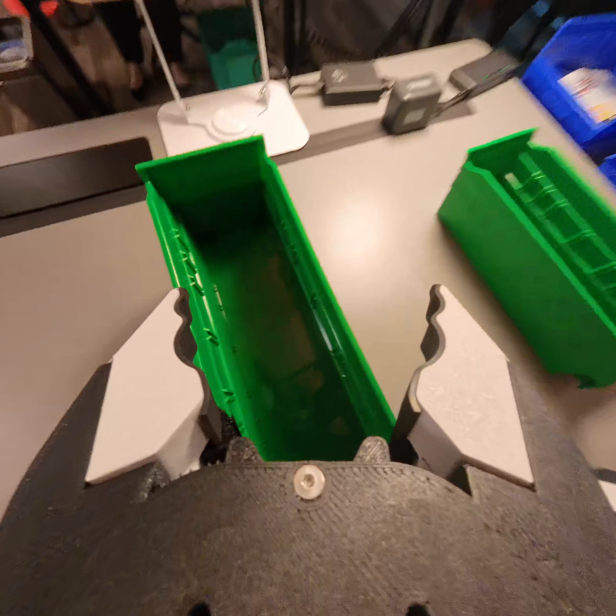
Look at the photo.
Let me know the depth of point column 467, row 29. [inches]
80.5

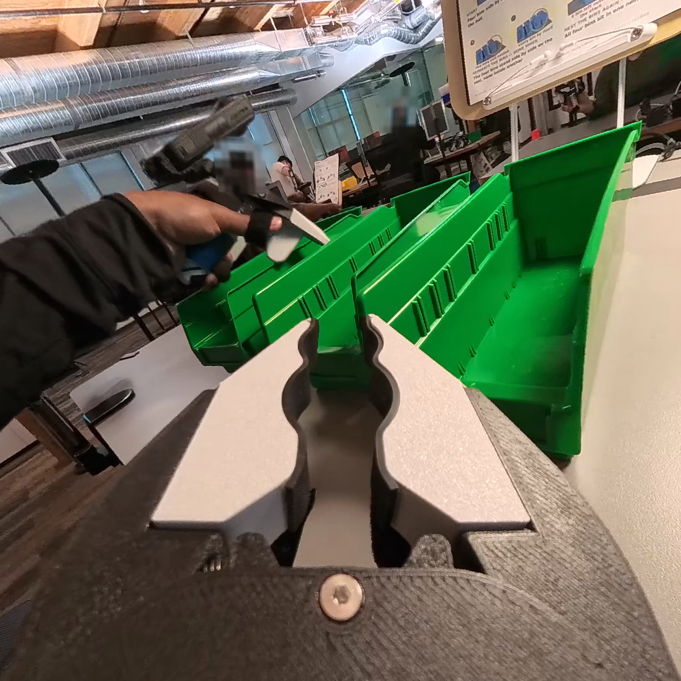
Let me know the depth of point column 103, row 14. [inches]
145.8

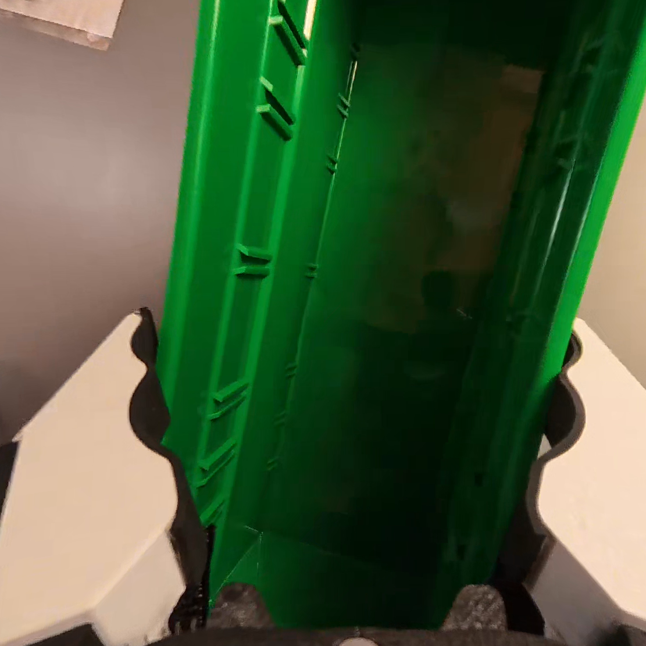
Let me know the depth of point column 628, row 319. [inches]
10.8

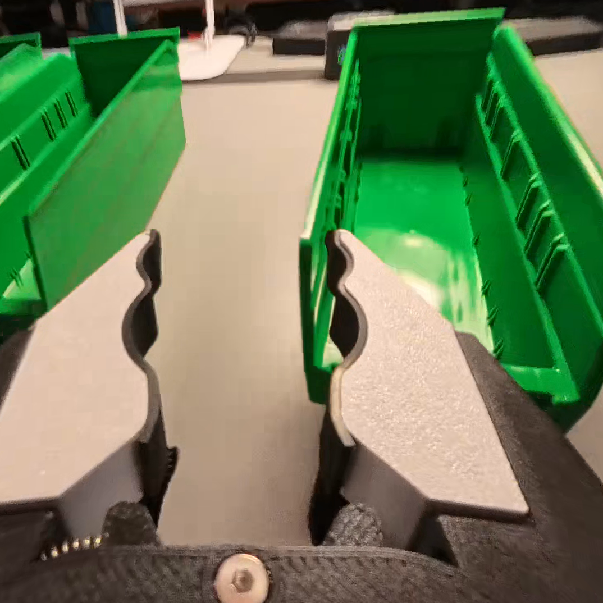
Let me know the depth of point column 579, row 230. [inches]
6.7

